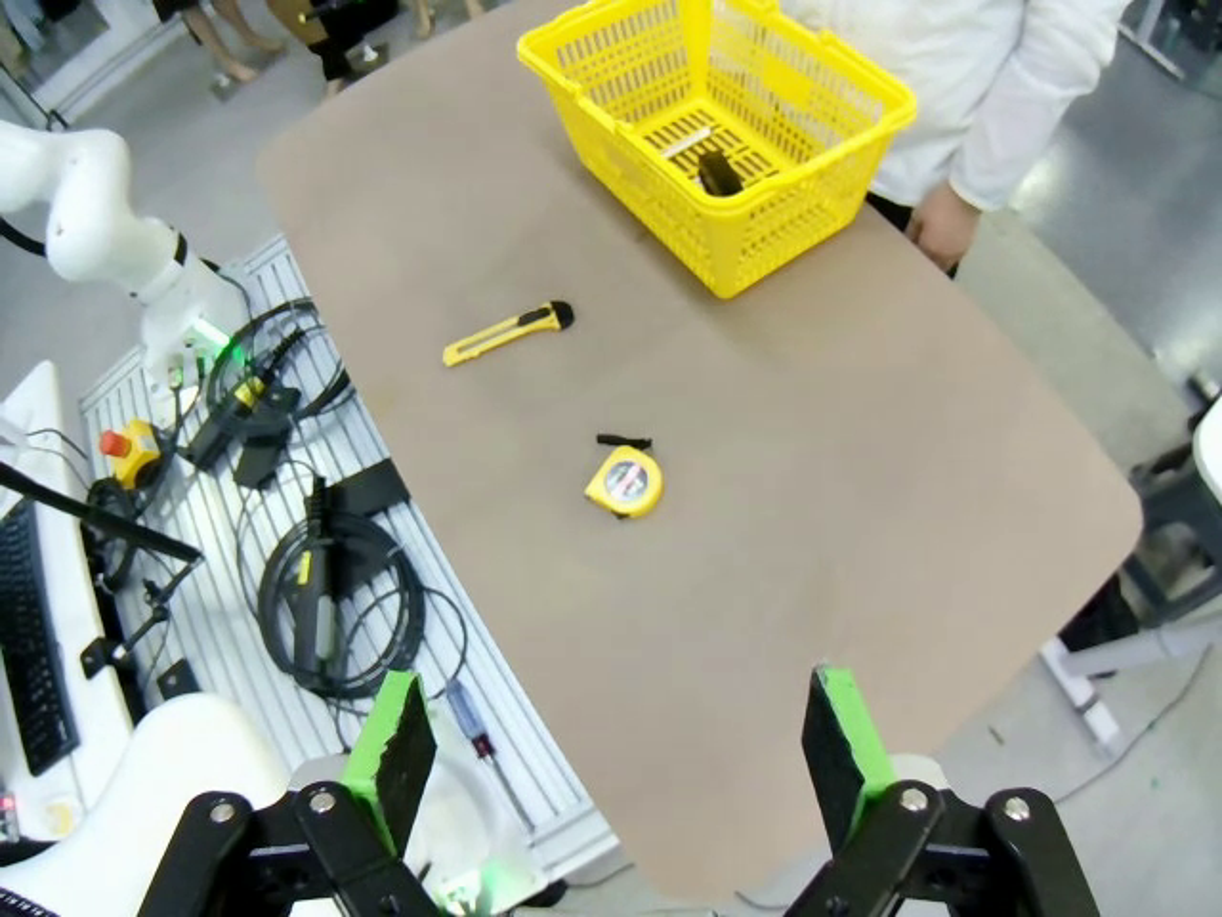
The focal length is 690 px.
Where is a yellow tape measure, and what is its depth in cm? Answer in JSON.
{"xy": [625, 486], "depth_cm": 61.7}
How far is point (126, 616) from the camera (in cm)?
82.4
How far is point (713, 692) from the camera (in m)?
0.56
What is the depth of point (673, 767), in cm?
54.5
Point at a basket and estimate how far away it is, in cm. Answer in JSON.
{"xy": [655, 85], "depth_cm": 75.3}
